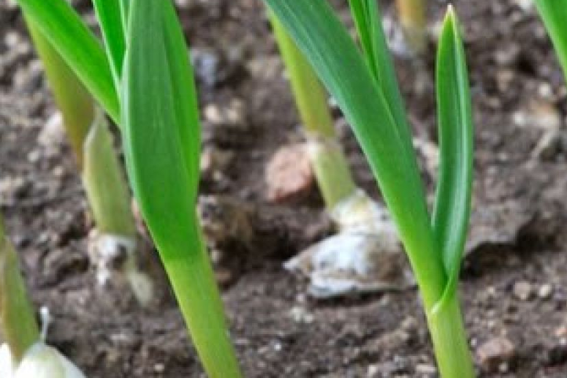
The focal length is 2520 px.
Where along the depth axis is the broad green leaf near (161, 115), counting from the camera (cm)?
48.4 cm
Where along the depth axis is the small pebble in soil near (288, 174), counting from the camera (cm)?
66.1 cm
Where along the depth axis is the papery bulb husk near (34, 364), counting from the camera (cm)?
56.7 cm
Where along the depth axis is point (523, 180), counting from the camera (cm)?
66.2 cm
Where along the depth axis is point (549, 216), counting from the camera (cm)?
64.2 cm
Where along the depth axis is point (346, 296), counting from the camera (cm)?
61.5 cm
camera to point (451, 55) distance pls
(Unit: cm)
50.6 cm
